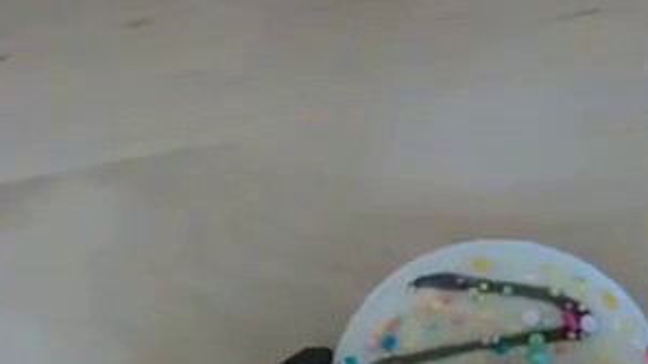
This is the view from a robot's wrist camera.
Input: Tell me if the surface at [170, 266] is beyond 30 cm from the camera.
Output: No
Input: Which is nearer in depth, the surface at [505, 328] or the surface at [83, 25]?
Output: surface at [505, 328]
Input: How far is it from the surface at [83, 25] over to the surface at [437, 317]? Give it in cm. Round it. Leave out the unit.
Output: 8
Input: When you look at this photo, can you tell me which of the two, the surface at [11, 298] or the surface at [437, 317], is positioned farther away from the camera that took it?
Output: surface at [11, 298]
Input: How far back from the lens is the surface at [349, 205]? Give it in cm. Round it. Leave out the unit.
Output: 11
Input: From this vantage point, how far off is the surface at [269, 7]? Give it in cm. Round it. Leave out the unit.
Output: 12
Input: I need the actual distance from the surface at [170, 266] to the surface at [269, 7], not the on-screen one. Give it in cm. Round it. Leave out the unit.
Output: 4
